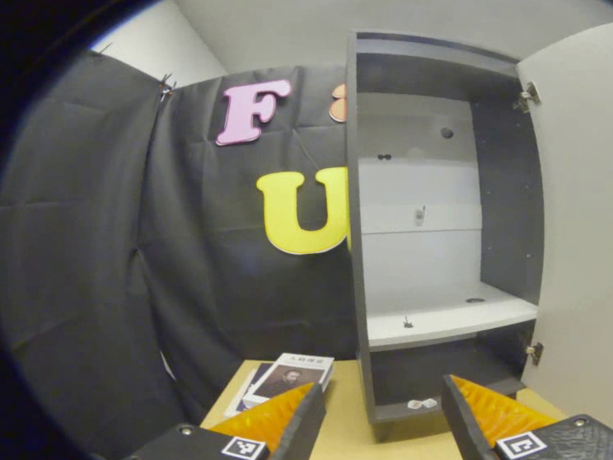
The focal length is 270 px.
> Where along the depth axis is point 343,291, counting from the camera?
90.9 centimeters or so.
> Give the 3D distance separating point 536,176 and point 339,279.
approx 72.4 centimeters
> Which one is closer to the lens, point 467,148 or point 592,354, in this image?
Point 592,354 is nearer the lens.
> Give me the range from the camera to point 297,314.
Estimated at 93.5 centimeters.
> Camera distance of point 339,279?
I'd say 91.1 centimeters.
